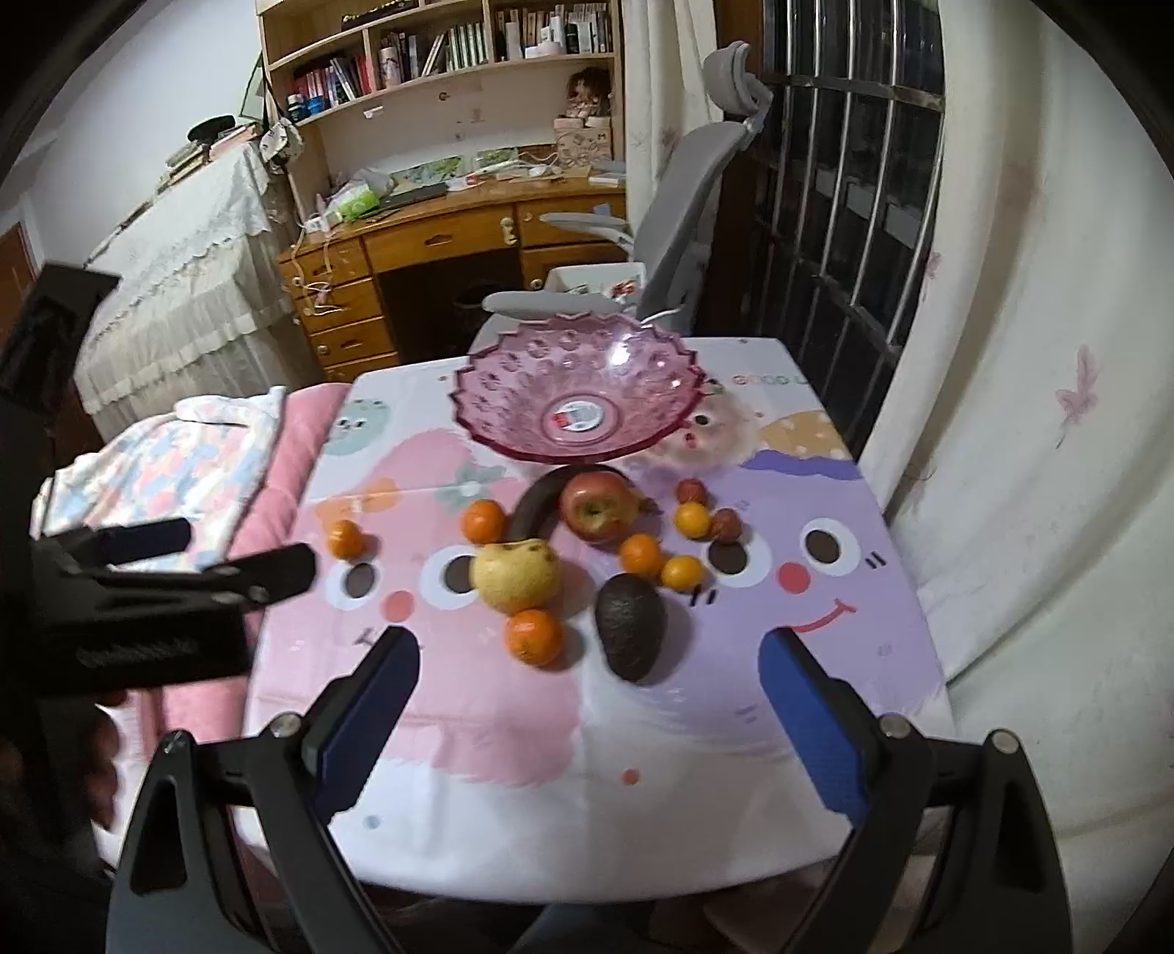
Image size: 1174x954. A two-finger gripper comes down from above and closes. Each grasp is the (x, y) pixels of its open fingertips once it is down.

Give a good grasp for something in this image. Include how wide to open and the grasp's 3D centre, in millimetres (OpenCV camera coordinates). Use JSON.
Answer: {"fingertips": [[555, 517], [644, 506]], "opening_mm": 82, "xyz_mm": [10, 6, 405]}

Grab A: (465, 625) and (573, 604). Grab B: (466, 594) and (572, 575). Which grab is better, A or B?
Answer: B

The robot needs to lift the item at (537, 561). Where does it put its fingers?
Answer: [[483, 613], [562, 557]]

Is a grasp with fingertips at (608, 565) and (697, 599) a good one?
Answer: No

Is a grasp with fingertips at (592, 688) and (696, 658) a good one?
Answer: No

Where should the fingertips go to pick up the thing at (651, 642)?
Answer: [[583, 641], [678, 619]]

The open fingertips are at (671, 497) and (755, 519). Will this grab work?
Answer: No

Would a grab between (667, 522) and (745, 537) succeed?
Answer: Yes

